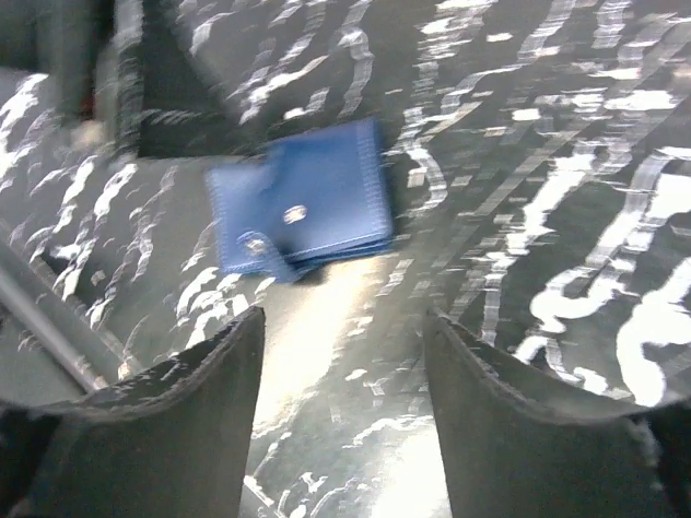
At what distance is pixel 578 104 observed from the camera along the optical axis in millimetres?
216

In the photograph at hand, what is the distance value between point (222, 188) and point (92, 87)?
0.093 metres

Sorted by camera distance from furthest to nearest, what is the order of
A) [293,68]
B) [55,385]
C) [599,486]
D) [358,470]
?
[55,385] > [293,68] > [358,470] > [599,486]

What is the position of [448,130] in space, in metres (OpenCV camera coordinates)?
(0.057, -0.071, 0.237)

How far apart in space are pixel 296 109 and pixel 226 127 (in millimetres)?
65

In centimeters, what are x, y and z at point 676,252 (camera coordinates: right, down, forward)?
(15.2, -0.3, 19.3)

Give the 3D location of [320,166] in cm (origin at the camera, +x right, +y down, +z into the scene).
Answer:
(-1.4, -5.1, 23.8)

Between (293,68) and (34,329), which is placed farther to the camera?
(34,329)

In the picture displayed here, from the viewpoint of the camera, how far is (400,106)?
248 mm

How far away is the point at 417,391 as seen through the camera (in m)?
0.222

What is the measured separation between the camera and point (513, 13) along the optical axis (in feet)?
0.769

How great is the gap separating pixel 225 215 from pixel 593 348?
0.208 m

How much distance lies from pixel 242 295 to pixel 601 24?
24.7 cm

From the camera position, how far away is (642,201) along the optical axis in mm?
200

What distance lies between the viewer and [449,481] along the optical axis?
0.368ft

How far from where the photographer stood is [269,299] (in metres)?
0.257

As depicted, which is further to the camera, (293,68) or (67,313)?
(67,313)

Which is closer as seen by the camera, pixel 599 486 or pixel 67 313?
pixel 599 486

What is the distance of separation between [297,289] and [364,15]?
0.173m

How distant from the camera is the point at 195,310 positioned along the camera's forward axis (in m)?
0.273

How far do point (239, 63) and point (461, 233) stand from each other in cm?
19.0

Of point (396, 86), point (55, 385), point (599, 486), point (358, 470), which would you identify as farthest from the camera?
point (55, 385)

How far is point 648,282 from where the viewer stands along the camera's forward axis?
0.195 metres
